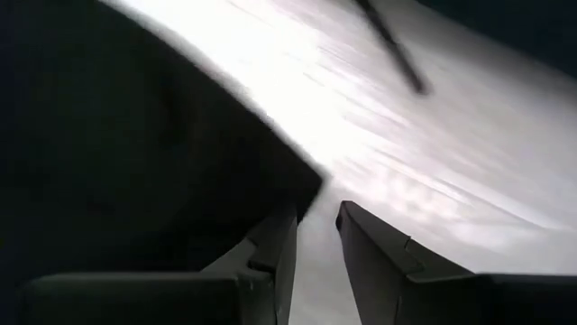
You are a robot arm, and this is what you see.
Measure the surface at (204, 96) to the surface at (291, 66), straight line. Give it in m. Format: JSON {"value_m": 0.04}
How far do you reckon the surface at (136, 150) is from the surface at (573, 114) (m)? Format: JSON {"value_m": 0.18}
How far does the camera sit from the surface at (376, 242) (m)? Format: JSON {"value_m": 0.07}
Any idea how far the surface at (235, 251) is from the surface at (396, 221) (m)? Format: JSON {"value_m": 0.07}
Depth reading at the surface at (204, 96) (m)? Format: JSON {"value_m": 0.13}
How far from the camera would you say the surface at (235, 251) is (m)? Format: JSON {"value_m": 0.07}
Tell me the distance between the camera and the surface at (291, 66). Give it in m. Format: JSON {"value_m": 0.13}
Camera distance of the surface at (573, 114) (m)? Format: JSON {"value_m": 0.11}
